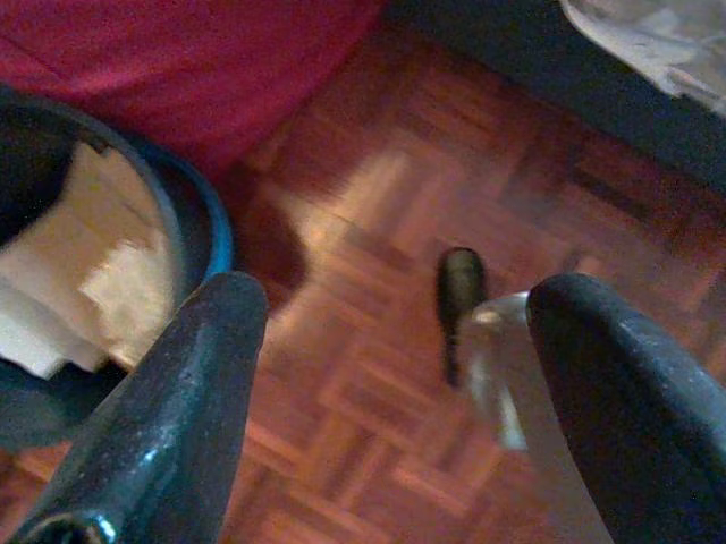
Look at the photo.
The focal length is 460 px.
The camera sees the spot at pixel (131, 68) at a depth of 39.7 centimetres.
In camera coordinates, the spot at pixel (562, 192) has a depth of 63.2 centimetres.
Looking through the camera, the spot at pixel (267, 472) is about 66.9 centimetres away.
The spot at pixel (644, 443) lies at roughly 6.3 centimetres from the camera.
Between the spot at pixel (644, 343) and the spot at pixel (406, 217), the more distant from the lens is the spot at pixel (406, 217).
